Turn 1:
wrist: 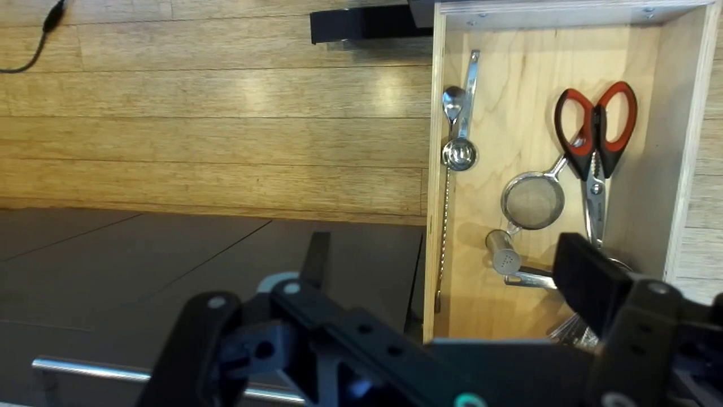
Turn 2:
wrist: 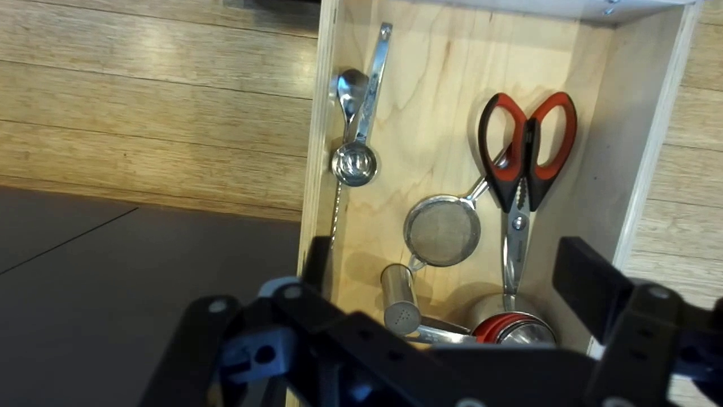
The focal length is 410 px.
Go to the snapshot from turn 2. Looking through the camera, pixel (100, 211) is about 92.3cm away.
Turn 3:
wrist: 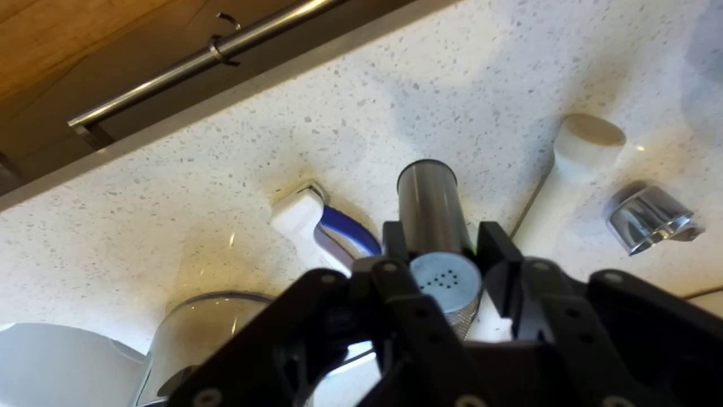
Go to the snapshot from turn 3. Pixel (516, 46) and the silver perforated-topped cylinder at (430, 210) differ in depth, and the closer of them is the silver perforated-topped cylinder at (430, 210).
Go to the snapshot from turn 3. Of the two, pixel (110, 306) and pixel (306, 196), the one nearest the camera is pixel (306, 196).
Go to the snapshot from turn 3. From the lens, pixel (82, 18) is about 110.2cm away.
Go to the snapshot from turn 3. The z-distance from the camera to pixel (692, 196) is 35.0cm.
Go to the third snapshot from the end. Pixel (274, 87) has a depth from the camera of 120.6cm.
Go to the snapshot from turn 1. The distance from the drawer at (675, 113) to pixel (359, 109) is 83.2cm.
